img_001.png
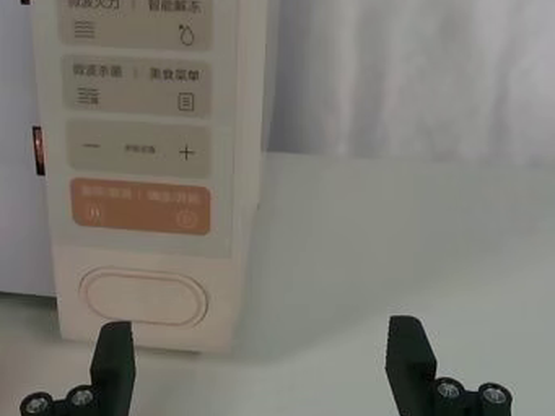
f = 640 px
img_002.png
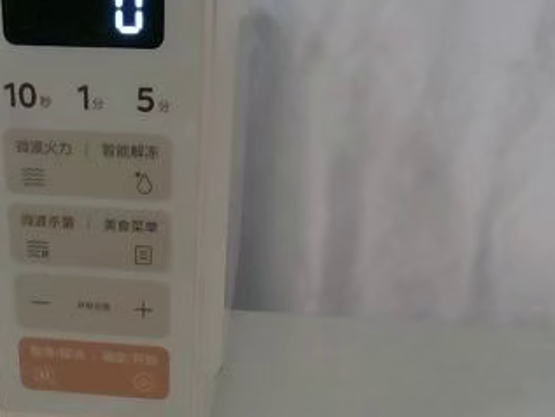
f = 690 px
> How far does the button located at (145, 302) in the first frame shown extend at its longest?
Approx. 5.8 centimetres
